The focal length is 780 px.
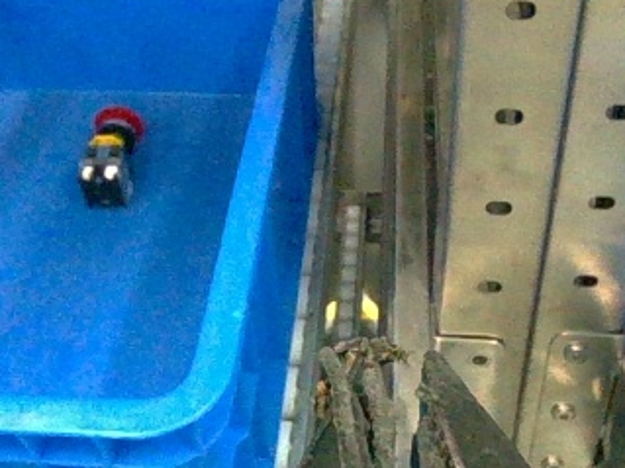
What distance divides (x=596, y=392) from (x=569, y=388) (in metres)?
0.016

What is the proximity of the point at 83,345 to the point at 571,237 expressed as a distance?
0.310 m

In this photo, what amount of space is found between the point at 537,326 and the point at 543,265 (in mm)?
45

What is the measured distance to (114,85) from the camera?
2.339 ft

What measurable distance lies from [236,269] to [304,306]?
7.19 inches

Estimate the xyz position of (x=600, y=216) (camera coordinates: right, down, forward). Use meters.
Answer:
(0.139, -0.009, 0.370)

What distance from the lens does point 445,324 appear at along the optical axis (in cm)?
42.6

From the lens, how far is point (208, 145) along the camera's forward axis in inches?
26.05

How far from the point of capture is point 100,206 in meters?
0.607

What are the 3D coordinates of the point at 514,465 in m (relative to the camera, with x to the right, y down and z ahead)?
(0.020, 0.023, 0.077)

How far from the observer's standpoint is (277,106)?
0.424 metres

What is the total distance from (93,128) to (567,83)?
18.60 inches

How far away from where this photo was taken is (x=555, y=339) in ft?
1.404

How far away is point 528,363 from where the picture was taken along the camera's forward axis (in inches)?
17.47

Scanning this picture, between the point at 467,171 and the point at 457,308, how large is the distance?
0.090 metres

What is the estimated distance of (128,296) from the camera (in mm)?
538

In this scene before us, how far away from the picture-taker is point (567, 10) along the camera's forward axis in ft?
0.992

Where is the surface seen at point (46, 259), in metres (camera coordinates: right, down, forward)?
(-0.191, 0.018, 0.569)
